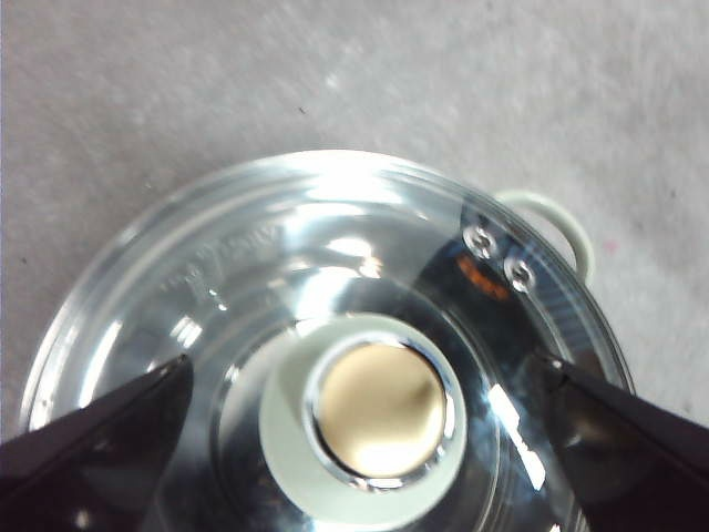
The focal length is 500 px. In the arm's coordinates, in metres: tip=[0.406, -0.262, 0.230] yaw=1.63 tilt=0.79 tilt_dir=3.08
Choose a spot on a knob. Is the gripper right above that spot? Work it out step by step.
Knob: pixel (371, 416)
Spot straight below the gripper: (353, 384)
Offset right in the image ~ 0.005 m
Offset up in the image ~ -0.009 m
Image right, in the arm's axes = (cos(yaw), sin(yaw)) = (cos(1.63), sin(1.63)) = (-0.059, 0.998)
Image up, in the arm's axes = (-sin(yaw), cos(yaw)) = (-0.998, -0.059)
Move = offset right * image right + offset up * image up = 0.005 * (-0.059, 0.998) + (-0.009) * (-0.998, -0.059) = (0.009, 0.006) m
Target = tip + move = (0.406, -0.262) + (0.009, 0.006) = (0.415, -0.256) m
Distance to move = sqrt(0.009**2 + 0.006**2) = 0.011 m
Lined up (within 0.02 m)? 0.011 < 0.02, so yes
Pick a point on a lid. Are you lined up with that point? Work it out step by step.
Lid: pixel (223, 288)
Spot straight below the gripper: (353, 384)
Offset right in the image ~ -0.056 m
Offset up in the image ~ 0.063 m
Image right, in the arm's axes = (cos(yaw), sin(yaw)) = (cos(1.63), sin(1.63)) = (-0.059, 0.998)
Image up, in the arm's axes = (-sin(yaw), cos(yaw)) = (-0.998, -0.059)
Move = offset right * image right + offset up * image up = -0.056 * (-0.059, 0.998) + 0.063 * (-0.998, -0.059) = (-0.060, -0.060) m
Target = tip + move = (0.406, -0.262) + (-0.060, -0.060) = (0.346, -0.322) m
Distance to move = sqrt((-0.060)**2 + (-0.060)**2) = 0.085 m
Lined up (within 0.02 m)? 0.085 >= 0.02, so no
